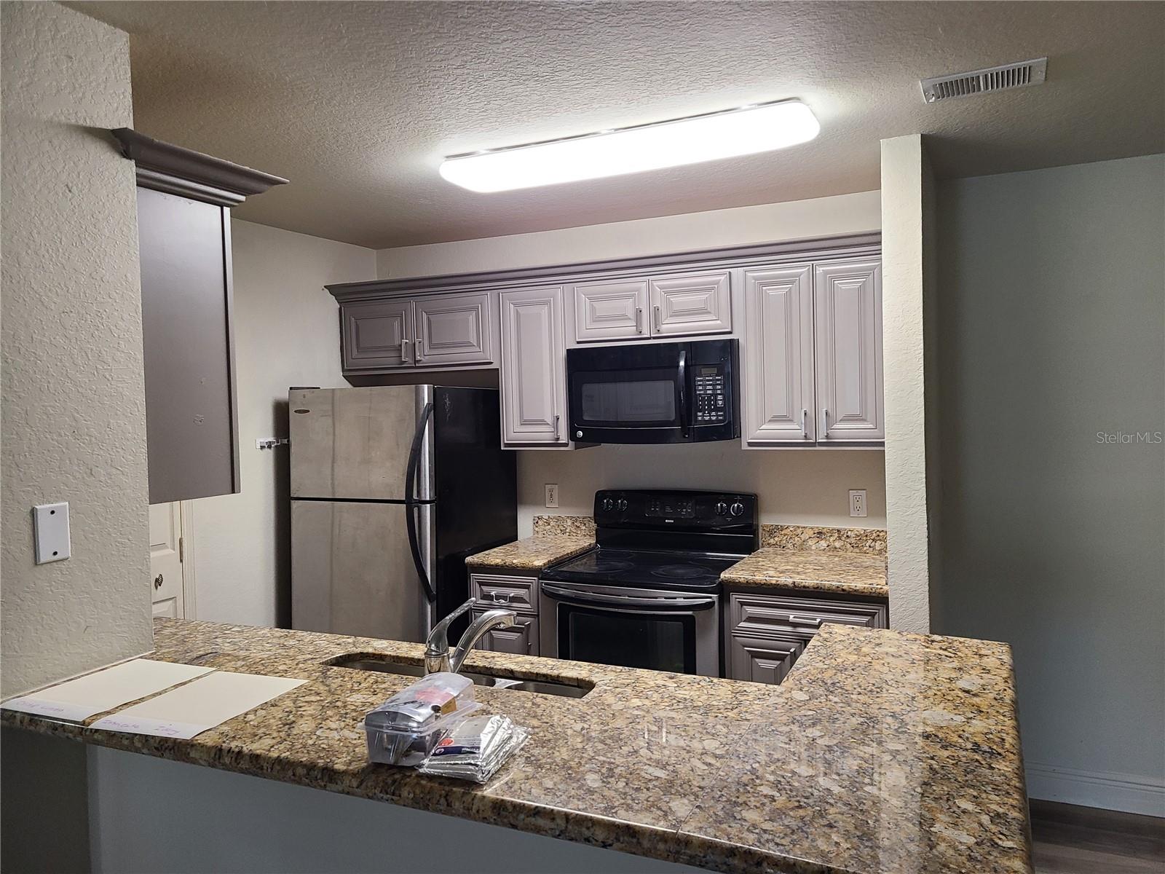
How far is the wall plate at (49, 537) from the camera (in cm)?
176.3
